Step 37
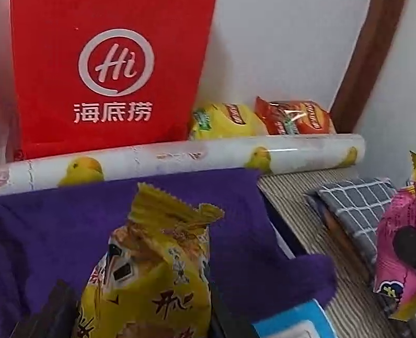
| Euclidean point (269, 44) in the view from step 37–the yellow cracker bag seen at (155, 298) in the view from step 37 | 57 cm. |
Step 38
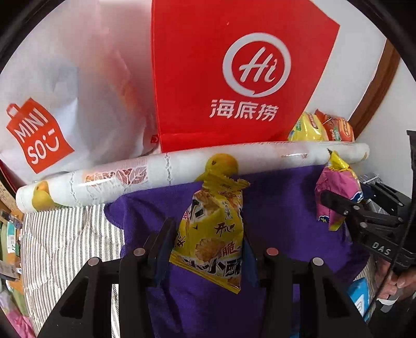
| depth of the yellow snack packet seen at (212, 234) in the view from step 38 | 9 cm. |
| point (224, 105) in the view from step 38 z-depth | 18 cm. |
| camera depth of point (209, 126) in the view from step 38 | 21 cm. |
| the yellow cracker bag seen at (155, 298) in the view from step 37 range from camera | 9 cm. |
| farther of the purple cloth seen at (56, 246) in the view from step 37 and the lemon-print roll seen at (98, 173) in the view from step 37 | The lemon-print roll. |
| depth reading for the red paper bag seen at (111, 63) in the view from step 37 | 33 cm. |
